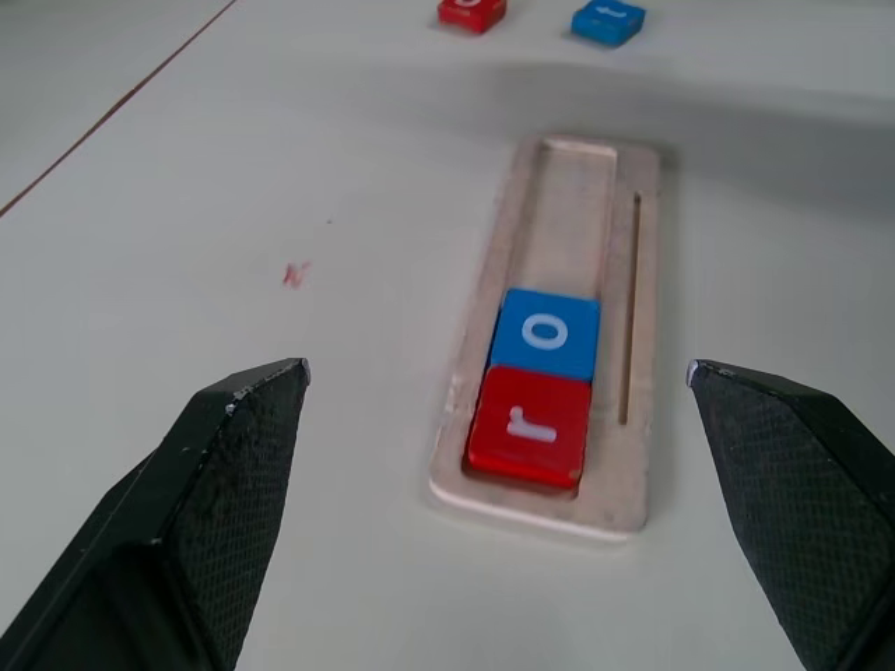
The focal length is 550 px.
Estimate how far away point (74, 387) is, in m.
0.18
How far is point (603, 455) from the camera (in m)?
0.16
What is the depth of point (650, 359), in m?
0.17
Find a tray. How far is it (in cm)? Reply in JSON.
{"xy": [634, 462], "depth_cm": 15.5}
